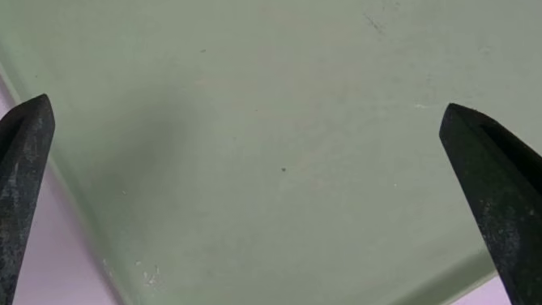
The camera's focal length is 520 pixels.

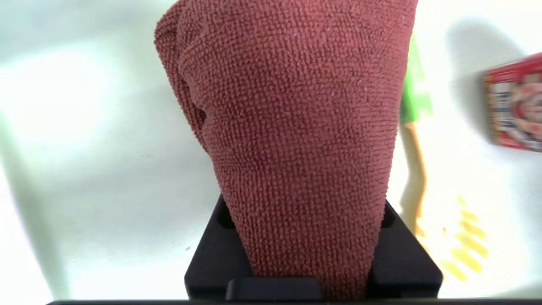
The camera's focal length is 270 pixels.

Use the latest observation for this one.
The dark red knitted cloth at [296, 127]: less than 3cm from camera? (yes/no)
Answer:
No.
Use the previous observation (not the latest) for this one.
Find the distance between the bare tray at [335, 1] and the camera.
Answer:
24.7cm.
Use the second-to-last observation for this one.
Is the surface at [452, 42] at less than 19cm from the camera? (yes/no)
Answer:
No.
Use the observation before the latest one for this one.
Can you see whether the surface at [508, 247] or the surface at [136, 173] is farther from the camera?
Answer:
The surface at [136, 173] is the more distant one.
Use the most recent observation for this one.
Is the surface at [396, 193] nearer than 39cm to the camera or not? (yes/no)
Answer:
Yes.
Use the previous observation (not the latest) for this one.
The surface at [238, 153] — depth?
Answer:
23.8cm from the camera.
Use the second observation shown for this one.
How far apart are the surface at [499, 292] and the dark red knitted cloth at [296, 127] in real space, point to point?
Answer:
They're about 21.7cm apart.
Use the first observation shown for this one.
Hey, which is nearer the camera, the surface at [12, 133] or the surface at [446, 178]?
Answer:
Closer: the surface at [12, 133]
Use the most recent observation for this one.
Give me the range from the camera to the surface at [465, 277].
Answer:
It's roughly 17.6cm from the lens.
